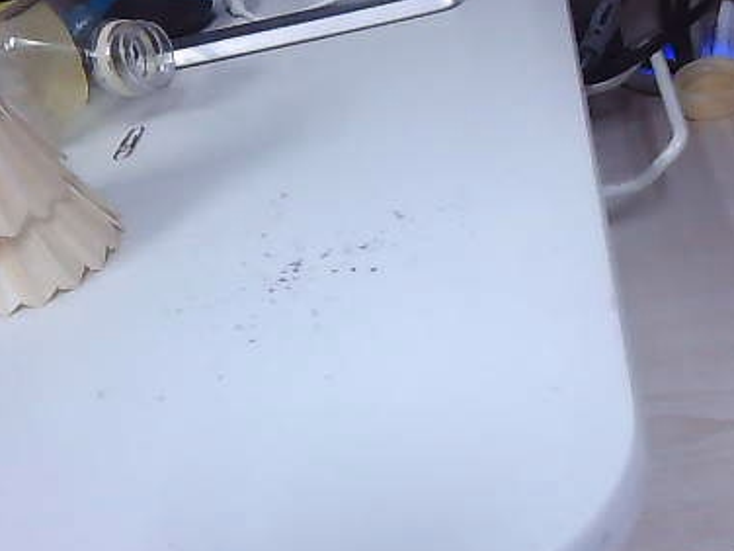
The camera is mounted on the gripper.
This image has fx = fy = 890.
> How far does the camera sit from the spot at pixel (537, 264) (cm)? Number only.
24.8
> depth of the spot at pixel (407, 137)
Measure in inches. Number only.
13.1
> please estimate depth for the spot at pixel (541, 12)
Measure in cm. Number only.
38.7
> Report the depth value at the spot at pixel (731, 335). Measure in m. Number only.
0.288
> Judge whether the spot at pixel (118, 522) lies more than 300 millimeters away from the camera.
Nope.
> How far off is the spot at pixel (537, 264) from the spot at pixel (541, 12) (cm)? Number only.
18.0
